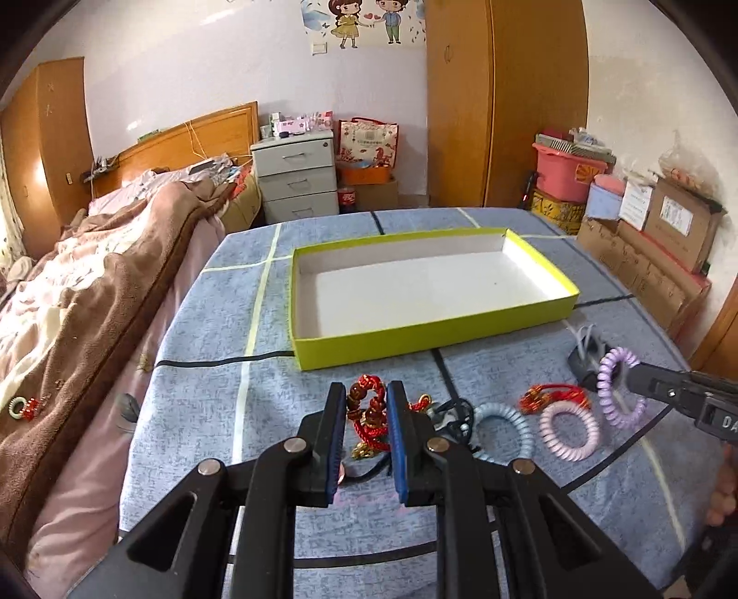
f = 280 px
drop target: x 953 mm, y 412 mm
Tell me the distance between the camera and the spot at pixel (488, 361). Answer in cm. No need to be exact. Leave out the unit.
21
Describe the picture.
In a bedroom, a black gripper is over a blue table with a shallow, empty green-edged box and several coiled hair ties and bracelets, with a bed to the left and stacked boxes to the right.
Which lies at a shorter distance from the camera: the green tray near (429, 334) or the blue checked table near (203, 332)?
green tray
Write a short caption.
A robot gripper reaches over a cloth-covered table in a bedroom.
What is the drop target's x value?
The drop target's x value is 953 mm.
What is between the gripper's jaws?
a red beaded bracelet
